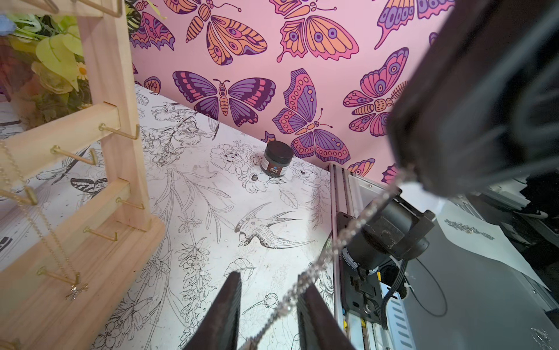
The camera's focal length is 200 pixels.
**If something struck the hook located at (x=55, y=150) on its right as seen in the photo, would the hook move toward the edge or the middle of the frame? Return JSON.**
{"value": "the edge"}

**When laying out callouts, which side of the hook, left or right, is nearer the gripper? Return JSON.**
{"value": "right"}

